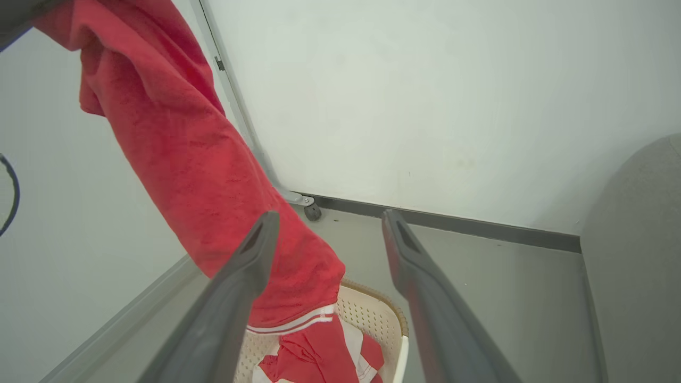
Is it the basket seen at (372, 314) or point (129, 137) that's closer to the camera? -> point (129, 137)
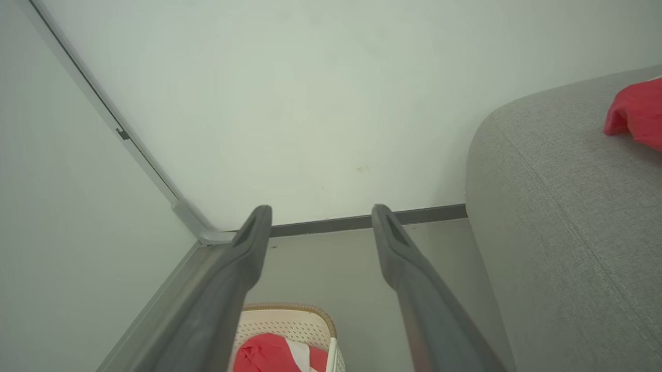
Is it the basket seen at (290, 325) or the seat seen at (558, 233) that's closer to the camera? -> seat
